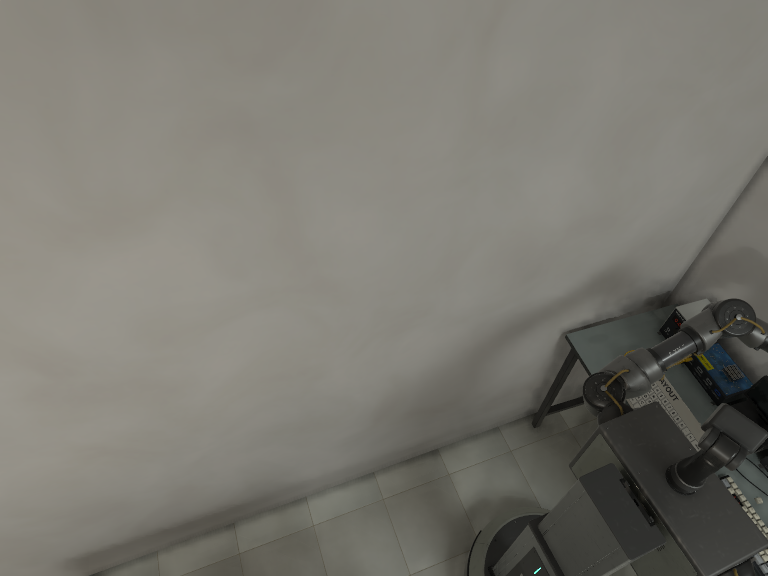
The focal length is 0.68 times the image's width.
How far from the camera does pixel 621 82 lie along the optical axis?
1.158 metres

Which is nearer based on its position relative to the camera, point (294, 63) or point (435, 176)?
point (294, 63)

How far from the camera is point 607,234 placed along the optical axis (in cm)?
161.8

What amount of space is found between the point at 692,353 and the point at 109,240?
1.408 metres

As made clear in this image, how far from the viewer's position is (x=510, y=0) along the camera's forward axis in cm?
91.7

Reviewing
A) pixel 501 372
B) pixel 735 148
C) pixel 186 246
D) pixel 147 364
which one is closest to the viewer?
pixel 186 246

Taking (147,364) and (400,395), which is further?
(400,395)

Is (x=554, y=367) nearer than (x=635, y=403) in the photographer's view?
No

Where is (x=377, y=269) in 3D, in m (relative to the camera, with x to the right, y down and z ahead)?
(-0.017, -0.047, 1.348)

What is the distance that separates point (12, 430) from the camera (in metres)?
1.316

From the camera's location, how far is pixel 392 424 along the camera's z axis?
7.006 feet

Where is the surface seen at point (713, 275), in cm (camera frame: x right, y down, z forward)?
(119.3, -4.5, 191.1)

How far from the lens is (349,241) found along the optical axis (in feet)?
4.044

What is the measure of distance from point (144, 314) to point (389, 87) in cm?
72.2

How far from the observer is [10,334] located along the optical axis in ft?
3.552

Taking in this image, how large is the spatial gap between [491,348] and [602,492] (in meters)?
0.814

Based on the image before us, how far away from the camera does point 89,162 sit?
869 mm

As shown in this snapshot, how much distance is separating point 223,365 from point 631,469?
3.401 ft

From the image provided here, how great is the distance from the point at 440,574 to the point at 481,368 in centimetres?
92.0

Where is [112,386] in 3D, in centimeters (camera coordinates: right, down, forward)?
(-68.1, 24.7, 132.5)

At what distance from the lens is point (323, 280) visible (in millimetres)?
1305

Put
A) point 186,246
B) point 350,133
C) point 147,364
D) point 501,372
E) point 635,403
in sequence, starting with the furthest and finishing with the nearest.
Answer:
point 501,372
point 635,403
point 147,364
point 186,246
point 350,133

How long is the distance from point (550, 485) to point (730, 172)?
1.547 metres
